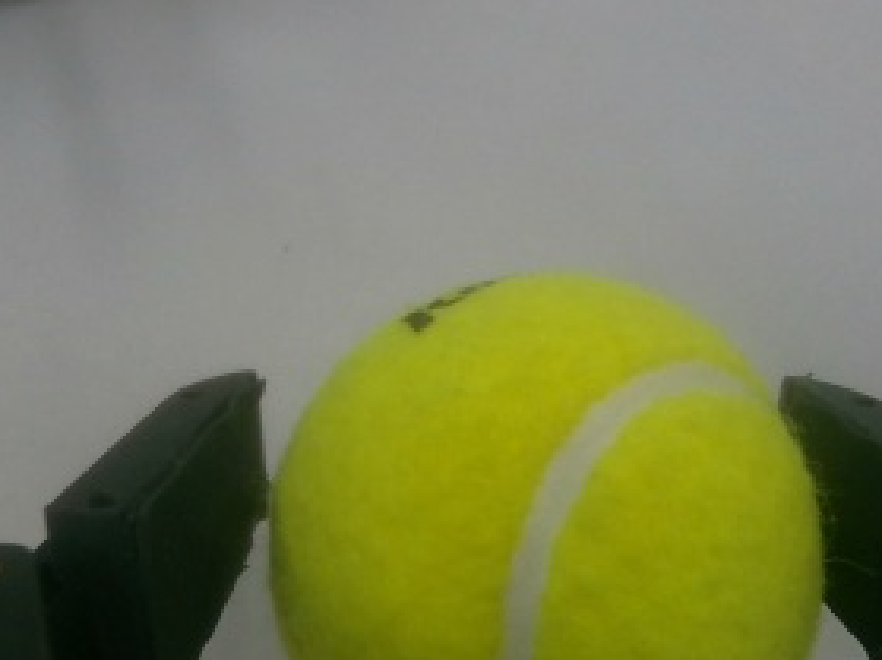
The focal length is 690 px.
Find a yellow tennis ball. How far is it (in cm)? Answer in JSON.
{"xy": [548, 566], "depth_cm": 6.1}
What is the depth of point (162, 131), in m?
0.188
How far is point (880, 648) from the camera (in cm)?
7.5
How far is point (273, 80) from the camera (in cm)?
19.6
